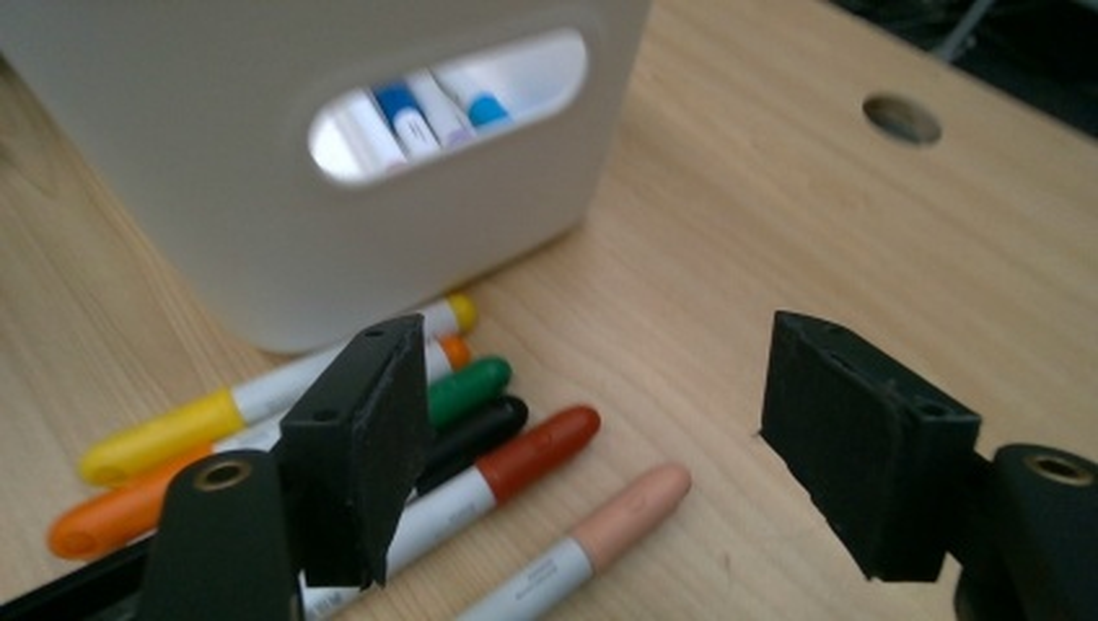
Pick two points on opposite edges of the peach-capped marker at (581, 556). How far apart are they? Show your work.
True span ≈ 1.3 cm
Endpoints: (567, 538), (594, 573)
Span in the image = √((594 − 567)² + (573 − 538)²) = 44 px
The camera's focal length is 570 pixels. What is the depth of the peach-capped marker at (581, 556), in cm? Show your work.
Distance = focal length × true span / span in the image = 570 × 1.3 / 44 = 16.8 cm
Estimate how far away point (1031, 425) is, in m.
0.235
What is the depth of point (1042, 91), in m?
1.593
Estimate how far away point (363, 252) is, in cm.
17.6
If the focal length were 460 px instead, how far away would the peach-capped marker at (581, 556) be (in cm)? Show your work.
Distance = focal length × true span / span in the image = 460 × 1.3 / 44 = 13.6 cm
